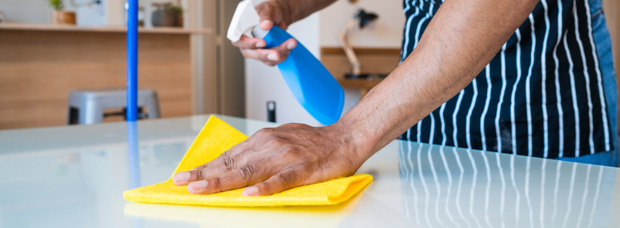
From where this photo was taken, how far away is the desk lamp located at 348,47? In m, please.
About 3.792 m from the camera.
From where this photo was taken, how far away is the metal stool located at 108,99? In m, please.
About 2.758 m from the camera.
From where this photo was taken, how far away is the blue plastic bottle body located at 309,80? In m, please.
About 0.975 m from the camera.
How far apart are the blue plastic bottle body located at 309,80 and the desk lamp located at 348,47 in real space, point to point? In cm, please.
That's roughly 284.2 cm.
